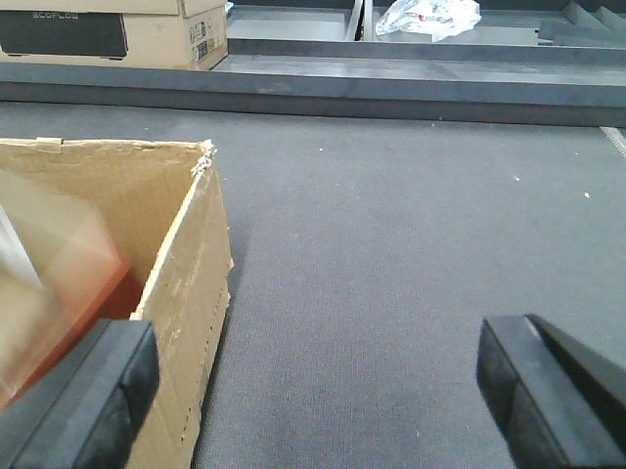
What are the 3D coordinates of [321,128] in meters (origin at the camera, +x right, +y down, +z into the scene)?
(0.016, -0.167, 0.893)

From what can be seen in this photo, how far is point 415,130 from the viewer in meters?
0.88

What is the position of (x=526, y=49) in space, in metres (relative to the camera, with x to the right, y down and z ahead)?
(0.470, -0.374, 1.076)

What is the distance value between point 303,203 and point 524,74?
64.9 centimetres

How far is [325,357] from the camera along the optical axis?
0.49 meters

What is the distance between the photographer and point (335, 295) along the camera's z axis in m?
0.56

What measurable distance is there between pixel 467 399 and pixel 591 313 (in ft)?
0.64

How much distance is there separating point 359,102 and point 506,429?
2.866ft

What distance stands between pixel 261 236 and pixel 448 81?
0.48 meters

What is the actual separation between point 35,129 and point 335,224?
610 mm

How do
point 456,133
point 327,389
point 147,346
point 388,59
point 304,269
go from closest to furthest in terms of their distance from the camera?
point 147,346, point 327,389, point 304,269, point 456,133, point 388,59

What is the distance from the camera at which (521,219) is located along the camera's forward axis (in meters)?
0.67

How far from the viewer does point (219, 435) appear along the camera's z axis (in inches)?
16.66

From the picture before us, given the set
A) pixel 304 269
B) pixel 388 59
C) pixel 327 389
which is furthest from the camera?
pixel 388 59

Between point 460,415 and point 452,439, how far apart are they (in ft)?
0.08

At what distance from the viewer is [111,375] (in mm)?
87

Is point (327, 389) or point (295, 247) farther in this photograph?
point (295, 247)

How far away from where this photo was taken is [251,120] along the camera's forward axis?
3.021ft

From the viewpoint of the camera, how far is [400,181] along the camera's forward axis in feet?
2.47

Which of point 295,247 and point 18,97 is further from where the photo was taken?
point 18,97

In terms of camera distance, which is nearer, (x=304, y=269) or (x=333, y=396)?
(x=333, y=396)

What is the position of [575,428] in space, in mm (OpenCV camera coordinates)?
(41, 32, 76)

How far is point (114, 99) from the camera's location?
965mm
